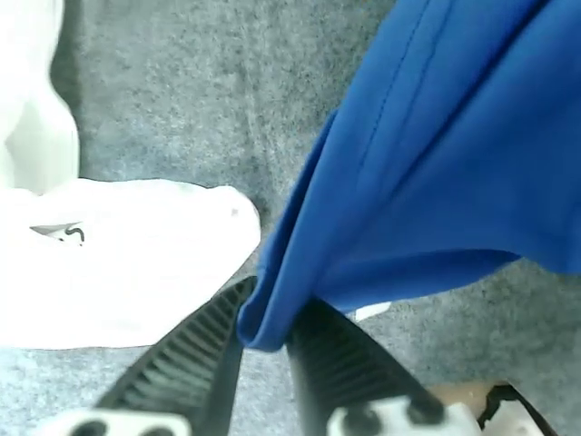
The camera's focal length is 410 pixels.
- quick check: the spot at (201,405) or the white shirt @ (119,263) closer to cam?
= spot at (201,405)
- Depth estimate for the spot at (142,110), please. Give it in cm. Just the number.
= 19.8
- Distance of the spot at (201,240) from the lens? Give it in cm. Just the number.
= 19.1
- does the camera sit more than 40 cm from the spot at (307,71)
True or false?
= False
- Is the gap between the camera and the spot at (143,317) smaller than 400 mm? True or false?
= True
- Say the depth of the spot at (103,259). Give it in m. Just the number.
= 0.198
